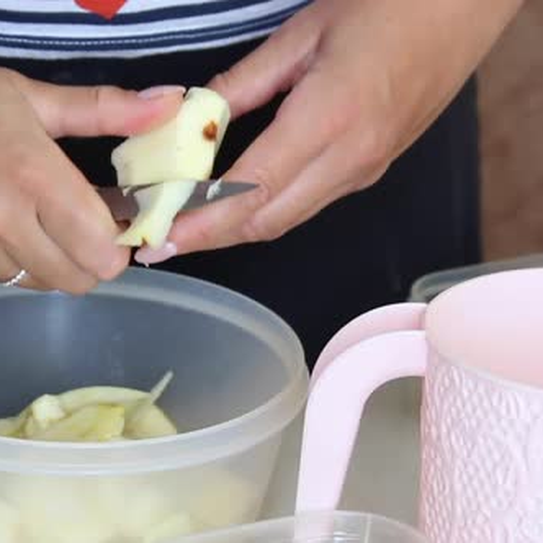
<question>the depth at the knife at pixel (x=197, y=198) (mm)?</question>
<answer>Estimated at 840mm.</answer>
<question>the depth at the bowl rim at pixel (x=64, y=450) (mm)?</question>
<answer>Estimated at 780mm.</answer>
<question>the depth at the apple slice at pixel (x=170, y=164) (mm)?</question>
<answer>Estimated at 829mm.</answer>
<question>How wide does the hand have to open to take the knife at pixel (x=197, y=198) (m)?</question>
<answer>Probably around 0.015m.</answer>
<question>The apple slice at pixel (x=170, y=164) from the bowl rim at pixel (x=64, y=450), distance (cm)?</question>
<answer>I'd say 12.6cm.</answer>
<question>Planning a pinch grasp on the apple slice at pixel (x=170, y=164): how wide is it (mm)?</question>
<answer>Around 34mm, I'd say.</answer>
